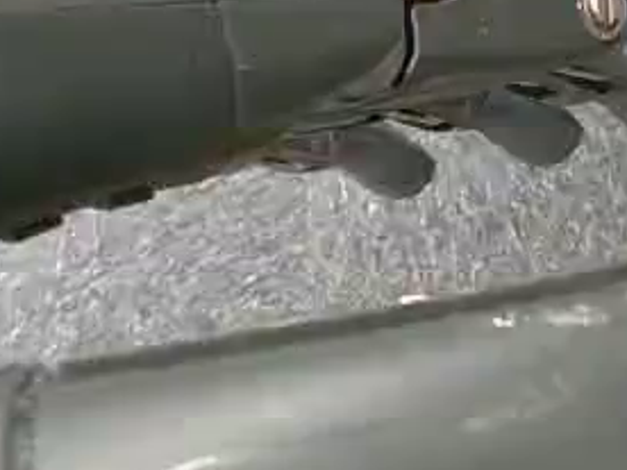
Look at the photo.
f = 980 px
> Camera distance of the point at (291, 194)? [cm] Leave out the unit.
99.2
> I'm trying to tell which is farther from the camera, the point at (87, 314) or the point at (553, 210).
point at (87, 314)
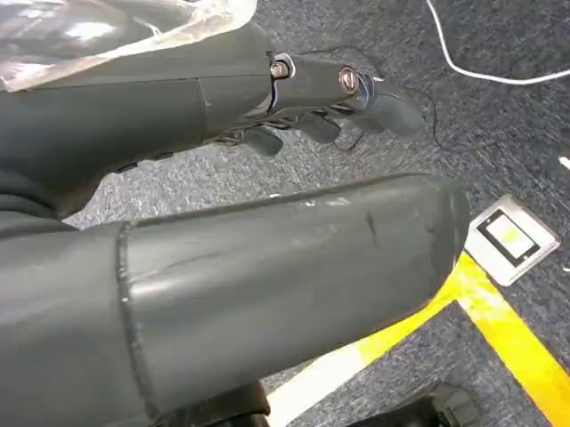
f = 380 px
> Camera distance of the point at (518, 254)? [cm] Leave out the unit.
56.3
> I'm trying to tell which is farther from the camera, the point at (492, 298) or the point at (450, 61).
point at (450, 61)
